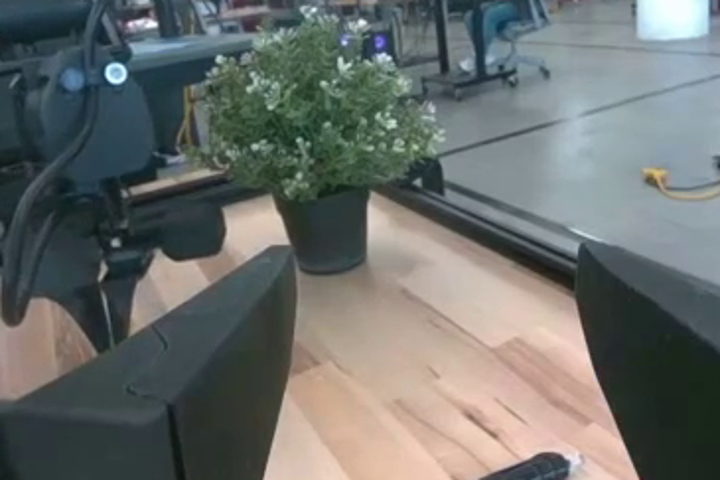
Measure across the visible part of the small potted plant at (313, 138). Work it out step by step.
Real span ~ 14.6 cm
Opposite edges: (261, 187), (393, 65)
Apparent span = sqrt((393 - 261)**2 + (187 - 65)**2) = 180 px
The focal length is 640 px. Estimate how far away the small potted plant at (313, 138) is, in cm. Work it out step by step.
Distance = focal length * real span / apparent span = 640 * 14.6 / 180 = 51.9 cm
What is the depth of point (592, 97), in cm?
453.2
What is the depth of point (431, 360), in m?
0.425
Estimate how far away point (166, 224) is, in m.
0.446
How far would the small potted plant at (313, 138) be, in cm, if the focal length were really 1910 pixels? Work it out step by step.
Distance = focal length * real span / apparent span = 1910 * 14.6 / 180 = 154.9 cm
